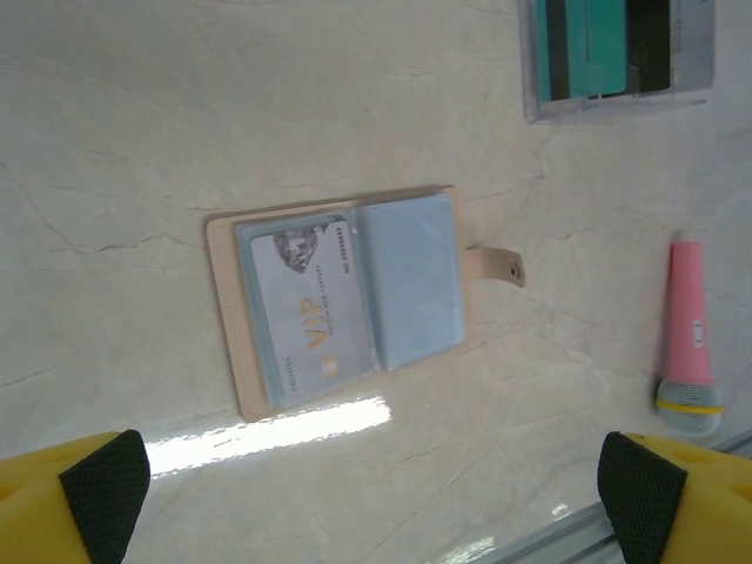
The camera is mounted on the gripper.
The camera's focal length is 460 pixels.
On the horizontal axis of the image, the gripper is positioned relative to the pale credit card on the right.
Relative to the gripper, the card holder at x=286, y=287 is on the left.
